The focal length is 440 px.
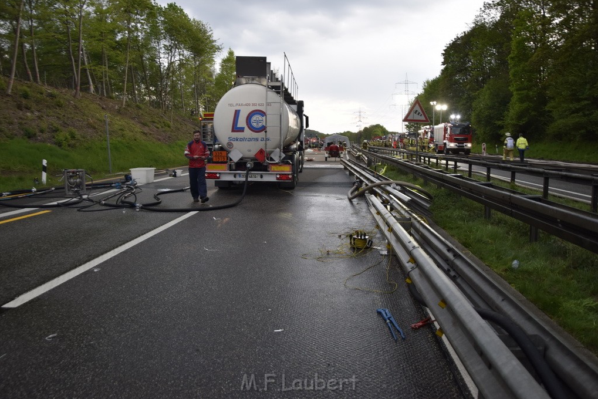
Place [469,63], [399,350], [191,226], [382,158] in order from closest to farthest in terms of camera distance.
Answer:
1. [399,350]
2. [191,226]
3. [382,158]
4. [469,63]

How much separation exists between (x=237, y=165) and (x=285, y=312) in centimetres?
913

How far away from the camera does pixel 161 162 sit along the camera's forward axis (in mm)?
30365

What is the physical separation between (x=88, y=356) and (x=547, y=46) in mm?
36382

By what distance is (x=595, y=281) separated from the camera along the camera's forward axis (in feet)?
14.9

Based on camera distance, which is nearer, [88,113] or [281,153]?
[281,153]

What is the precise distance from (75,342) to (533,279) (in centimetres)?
448

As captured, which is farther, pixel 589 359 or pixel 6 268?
pixel 6 268

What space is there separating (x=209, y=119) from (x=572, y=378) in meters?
13.8

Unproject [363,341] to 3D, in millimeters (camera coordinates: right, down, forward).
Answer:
(514, 1133, 3473)

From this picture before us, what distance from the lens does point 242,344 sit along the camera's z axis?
11.2 feet

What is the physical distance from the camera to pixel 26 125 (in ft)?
77.6

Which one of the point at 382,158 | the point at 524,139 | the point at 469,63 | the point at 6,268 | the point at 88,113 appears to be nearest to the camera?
the point at 6,268

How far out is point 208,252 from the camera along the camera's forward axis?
6.32 meters

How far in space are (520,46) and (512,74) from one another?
286 cm

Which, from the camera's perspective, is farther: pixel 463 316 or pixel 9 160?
pixel 9 160

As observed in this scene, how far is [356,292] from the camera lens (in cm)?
468

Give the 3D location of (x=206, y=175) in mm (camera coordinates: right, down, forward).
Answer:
(-2671, -706, 12650)

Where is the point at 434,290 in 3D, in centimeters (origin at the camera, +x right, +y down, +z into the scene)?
(101, 67, 323)

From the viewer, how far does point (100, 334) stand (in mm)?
3566

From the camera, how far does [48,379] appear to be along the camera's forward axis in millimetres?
2861

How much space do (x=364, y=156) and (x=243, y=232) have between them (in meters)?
20.7

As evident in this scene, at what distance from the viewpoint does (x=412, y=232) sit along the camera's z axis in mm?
5601
